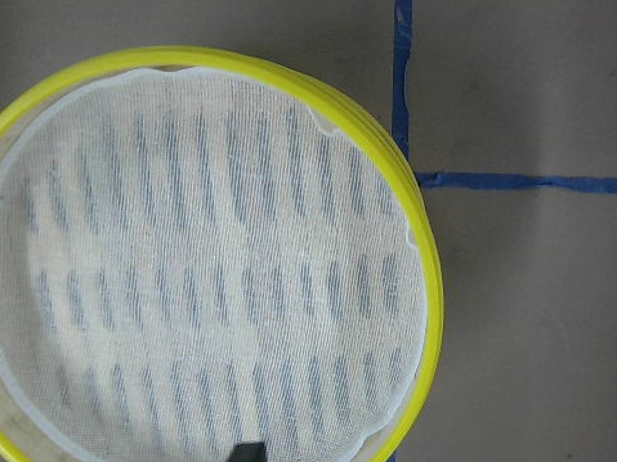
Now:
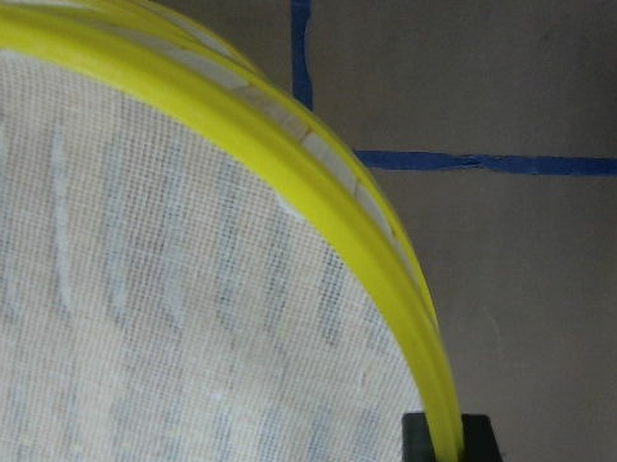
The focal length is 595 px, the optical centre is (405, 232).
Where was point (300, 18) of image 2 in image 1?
[401, 58]
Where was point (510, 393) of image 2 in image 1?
[577, 395]
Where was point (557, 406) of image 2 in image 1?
out of view
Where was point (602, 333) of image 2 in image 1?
out of view
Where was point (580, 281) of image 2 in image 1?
out of view
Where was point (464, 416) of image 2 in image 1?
on the gripper
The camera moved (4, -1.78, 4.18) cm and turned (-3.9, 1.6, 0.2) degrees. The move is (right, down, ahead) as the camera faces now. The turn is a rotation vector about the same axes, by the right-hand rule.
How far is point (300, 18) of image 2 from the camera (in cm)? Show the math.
In image 1: (401, 58)
Lens distortion: small
With the camera's turn undone = (401, 58) rotated by (3.9, -1.6, -0.2) degrees = (383, 13)
Disparity in x = 383 - 300 = 83 px
Pixels from centre = 383 - 405 = -22 px
Depth = (focal length * move right - pixels from centre * move ahead) / disparity = (595 * 4 - (-22) * 4.18) / 83 = (2380 - (-91.96)) / 83 = 2471.96 / 83 = 29.8 cm
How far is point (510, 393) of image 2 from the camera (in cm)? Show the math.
In image 1: (577, 395)
Lens distortion: small
With the camera's turn undone = (577, 395) rotated by (3.9, -1.6, -0.2) degrees = (557, 351)
Disparity in x = 557 - 510 = 47 px
Pixels from centre = 557 - 405 = 152 px
Depth = (focal length * move right - pixels from centre * move ahead) / disparity = (595 * 4 - 152 * 4.18) / 47 = (2380 - 635.36) / 47 = 1744.64 / 47 = 37.1 cm
